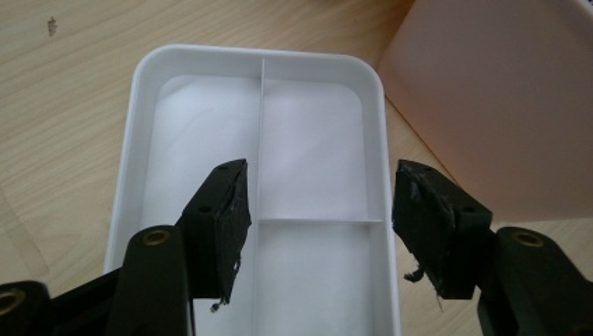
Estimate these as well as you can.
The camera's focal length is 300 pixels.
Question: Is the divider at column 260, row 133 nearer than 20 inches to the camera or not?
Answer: yes

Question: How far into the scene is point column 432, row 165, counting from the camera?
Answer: Maybe 21.8 centimeters.

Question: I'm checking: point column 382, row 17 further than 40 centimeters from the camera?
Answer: no

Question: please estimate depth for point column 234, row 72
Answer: Estimated at 21.8 centimeters.

